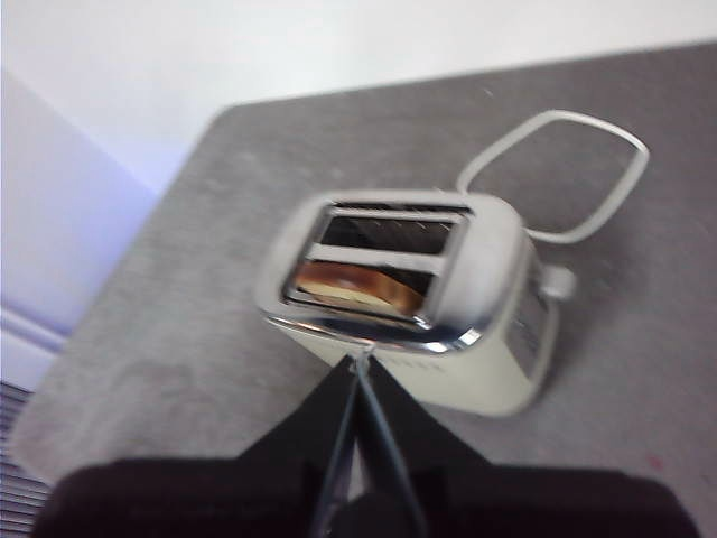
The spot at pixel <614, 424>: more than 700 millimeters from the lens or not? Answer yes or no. no
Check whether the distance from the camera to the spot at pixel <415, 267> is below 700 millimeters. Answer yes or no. yes
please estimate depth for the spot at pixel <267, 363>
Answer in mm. about 678 millimeters
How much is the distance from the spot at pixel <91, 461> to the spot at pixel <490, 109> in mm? about 768 millimeters
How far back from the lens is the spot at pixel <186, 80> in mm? about 1132 millimeters
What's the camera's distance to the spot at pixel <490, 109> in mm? about 740 millimeters
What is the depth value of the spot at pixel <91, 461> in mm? about 728 millimeters
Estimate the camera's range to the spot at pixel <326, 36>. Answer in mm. about 858 millimeters
